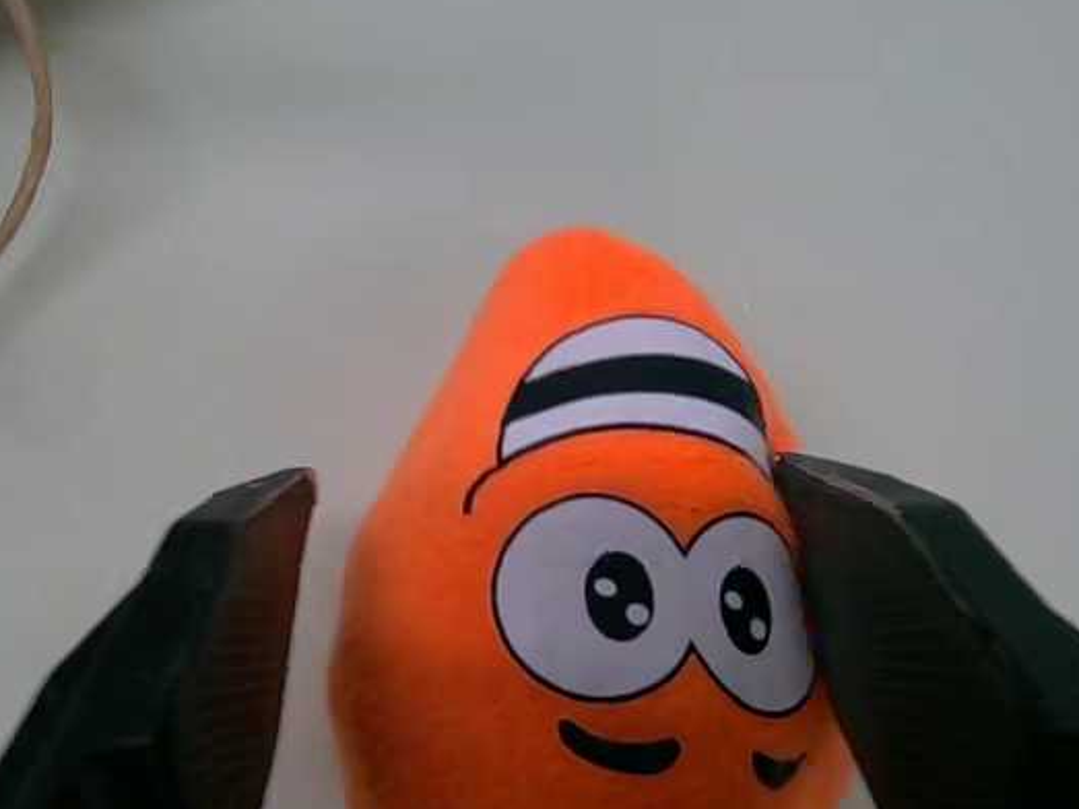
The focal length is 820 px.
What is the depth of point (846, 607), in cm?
8.1
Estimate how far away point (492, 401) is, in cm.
10.1
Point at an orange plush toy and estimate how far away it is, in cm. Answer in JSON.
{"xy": [580, 696], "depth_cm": 8.0}
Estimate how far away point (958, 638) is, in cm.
6.5
